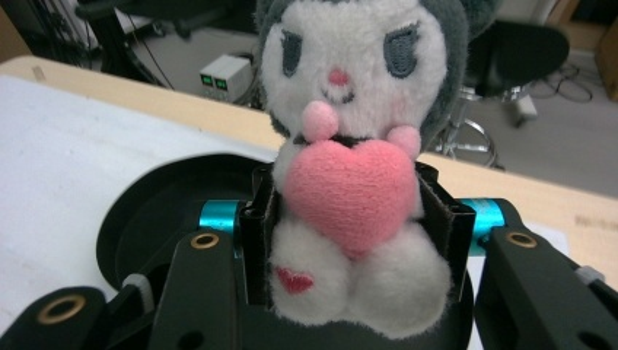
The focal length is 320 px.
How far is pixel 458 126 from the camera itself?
1.18m

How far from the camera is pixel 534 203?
12.90 inches

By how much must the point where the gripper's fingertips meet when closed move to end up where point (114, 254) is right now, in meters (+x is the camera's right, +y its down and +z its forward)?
(-0.172, 0.061, 0.153)

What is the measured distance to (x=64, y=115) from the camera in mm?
420

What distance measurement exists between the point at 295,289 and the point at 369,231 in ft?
0.07

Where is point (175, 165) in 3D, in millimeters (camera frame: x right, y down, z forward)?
(-130, -9, 310)

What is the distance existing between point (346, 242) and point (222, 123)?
1.237ft

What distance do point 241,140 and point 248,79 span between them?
123.9 cm

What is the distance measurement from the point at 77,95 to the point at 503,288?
55.7 cm

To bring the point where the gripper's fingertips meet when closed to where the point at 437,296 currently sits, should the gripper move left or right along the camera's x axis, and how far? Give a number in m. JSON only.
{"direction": "right", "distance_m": 0.020}

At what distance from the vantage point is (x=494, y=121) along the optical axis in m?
1.44

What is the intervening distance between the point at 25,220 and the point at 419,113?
1.233ft

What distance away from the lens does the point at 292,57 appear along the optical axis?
0.08 m

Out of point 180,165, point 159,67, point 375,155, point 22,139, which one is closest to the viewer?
point 375,155

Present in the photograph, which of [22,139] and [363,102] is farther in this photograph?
[22,139]

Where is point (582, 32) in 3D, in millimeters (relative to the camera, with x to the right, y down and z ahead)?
(1594, -826, 1835)

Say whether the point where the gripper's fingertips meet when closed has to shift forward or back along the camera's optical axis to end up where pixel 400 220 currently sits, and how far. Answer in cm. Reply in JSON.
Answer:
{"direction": "back", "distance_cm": 3.8}

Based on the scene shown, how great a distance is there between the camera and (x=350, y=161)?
0.230 feet

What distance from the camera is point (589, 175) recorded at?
120.2cm

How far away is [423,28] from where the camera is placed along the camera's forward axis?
71mm

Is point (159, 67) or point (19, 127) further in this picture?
point (159, 67)

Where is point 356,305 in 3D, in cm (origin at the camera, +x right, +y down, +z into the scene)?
(1.1, 3.0, 7.2)

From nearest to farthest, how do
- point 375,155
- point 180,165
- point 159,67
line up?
point 375,155
point 180,165
point 159,67

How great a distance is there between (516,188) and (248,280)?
35.8 centimetres

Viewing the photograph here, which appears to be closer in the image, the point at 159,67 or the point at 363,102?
the point at 363,102

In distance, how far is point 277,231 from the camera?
0.262ft

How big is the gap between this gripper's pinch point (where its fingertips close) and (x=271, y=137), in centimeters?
29.3
